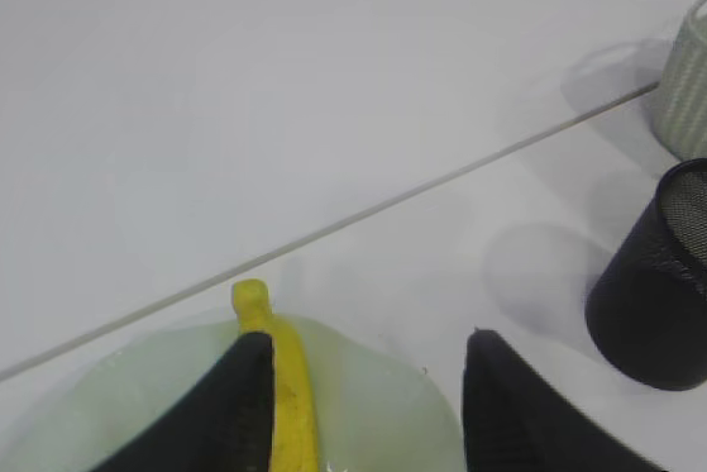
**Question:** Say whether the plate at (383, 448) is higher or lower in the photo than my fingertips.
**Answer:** lower

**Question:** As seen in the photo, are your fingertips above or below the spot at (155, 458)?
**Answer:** above

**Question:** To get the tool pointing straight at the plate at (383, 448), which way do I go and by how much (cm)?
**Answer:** 0.8 right / 13.8 down

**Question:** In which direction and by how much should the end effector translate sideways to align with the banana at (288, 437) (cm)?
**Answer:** 3.4 left

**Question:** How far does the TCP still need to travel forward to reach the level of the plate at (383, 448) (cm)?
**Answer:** 13.4

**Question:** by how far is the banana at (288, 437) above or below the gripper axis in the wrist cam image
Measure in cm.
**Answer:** 12.1 down

